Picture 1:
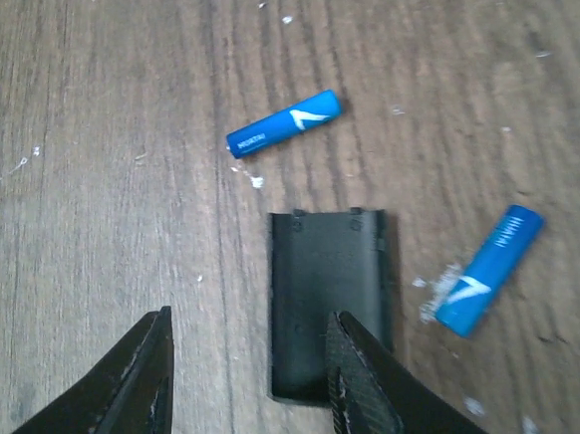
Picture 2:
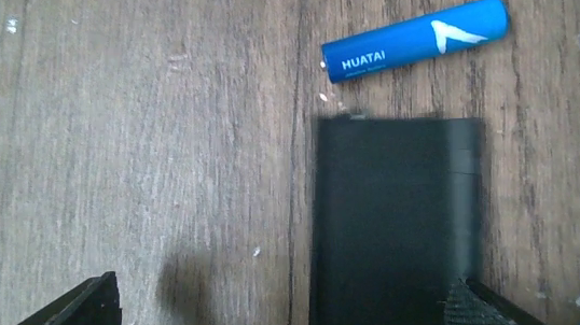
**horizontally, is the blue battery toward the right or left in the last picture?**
right

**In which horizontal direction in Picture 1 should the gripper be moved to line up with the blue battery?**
right

